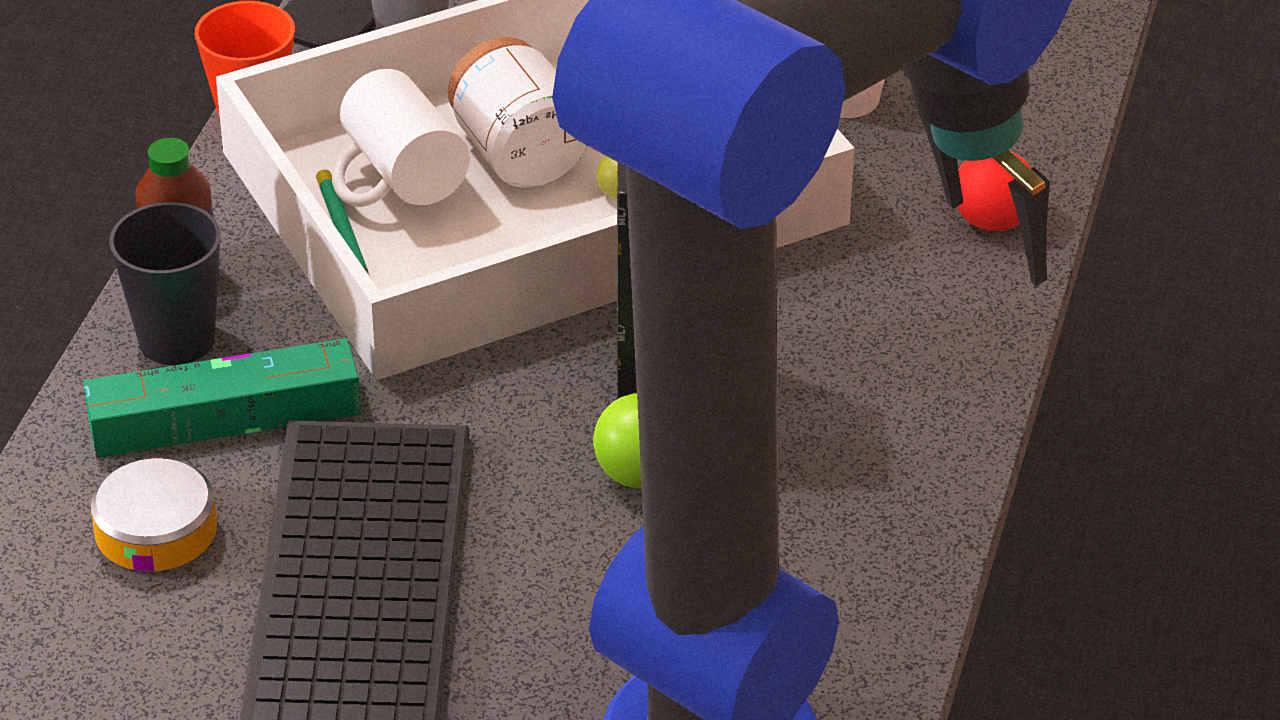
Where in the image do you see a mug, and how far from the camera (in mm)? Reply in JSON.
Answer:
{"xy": [399, 141], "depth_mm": 2537}

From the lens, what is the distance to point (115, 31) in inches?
151.33

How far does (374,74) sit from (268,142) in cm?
10.7

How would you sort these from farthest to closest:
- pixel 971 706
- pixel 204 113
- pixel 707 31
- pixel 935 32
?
pixel 204 113, pixel 971 706, pixel 935 32, pixel 707 31

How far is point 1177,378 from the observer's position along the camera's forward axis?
3.42 metres

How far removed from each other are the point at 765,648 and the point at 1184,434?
55.25 inches

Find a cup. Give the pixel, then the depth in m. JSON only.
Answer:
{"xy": [169, 278], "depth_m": 2.403}

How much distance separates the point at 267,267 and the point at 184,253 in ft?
0.31

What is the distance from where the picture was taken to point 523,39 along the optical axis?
2.72 metres

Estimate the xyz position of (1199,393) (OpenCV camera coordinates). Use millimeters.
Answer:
(567, 34, 3401)

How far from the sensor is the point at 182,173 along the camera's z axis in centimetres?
246.5

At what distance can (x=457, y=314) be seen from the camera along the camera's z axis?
2460 millimetres

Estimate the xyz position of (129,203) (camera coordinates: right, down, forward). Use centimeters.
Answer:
(-55.0, -16.9, 361.4)

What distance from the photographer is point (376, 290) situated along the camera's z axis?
2.42 m

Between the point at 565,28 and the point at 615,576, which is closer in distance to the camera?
the point at 615,576

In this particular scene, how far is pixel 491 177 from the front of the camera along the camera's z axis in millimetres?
2635

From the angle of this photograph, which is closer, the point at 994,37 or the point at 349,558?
the point at 994,37

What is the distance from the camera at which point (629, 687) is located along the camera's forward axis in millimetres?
2192

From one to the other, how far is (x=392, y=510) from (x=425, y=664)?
0.497 ft
